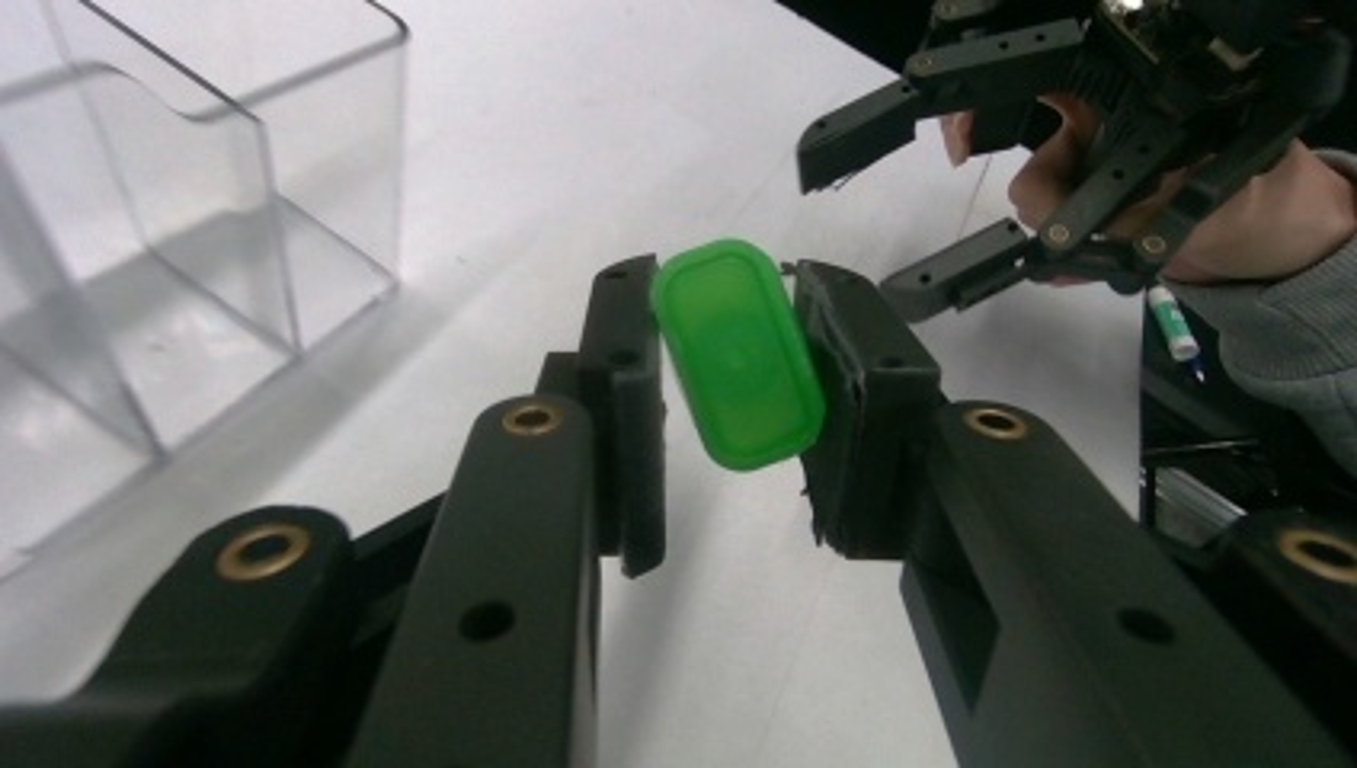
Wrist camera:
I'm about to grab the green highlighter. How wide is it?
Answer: 0.017 m
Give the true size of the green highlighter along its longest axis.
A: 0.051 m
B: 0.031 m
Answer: B
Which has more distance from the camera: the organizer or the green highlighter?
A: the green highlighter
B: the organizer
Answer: B
